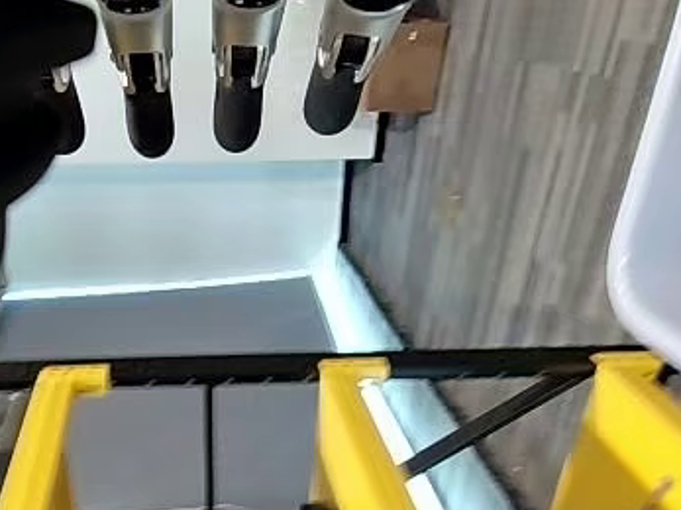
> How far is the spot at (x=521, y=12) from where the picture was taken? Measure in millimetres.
Roughly 1360 millimetres.
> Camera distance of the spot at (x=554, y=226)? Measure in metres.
The spot at (x=554, y=226) sits about 1.310 metres away.
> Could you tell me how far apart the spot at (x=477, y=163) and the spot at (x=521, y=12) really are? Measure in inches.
Approximately 13.7 inches.
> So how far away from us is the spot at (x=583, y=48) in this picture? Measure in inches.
About 46.8 inches.
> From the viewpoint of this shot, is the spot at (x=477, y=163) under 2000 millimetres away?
Yes
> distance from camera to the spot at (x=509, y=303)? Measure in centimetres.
147.6 centimetres.
